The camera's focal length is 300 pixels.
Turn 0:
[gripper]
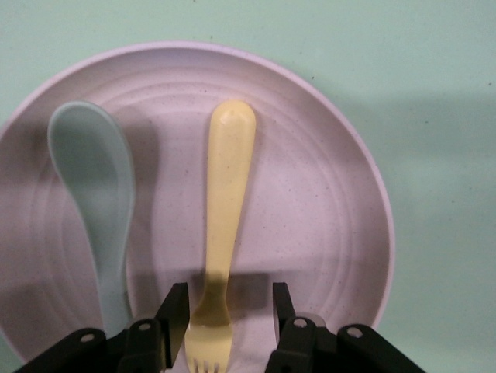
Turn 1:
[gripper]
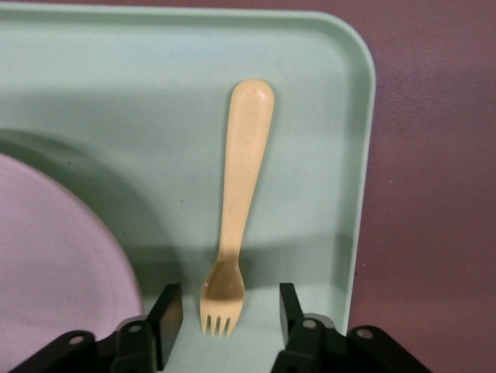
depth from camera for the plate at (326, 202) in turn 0 0.160 m from the camera.
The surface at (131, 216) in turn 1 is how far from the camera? Maybe 0.168 m.
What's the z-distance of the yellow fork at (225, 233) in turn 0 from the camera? That's 0.152 m.
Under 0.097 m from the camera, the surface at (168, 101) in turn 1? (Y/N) N
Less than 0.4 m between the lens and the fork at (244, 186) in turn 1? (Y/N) Y
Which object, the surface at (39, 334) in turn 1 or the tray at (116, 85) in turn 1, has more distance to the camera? That's the surface at (39, 334) in turn 1.
